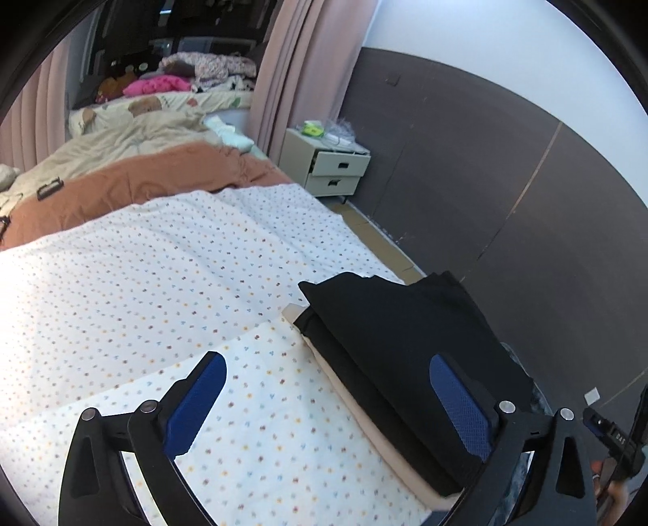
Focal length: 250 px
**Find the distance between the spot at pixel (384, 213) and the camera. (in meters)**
I'd estimate 1.454 m.

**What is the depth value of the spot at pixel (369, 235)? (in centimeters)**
144.5 cm or so.

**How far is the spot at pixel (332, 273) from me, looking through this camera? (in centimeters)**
I'd say 51.8 cm.

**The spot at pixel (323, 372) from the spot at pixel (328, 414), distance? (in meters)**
It's about 0.068 m.

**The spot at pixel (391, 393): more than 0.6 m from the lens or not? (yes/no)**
no

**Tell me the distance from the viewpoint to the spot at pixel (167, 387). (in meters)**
Depth: 0.275 m.

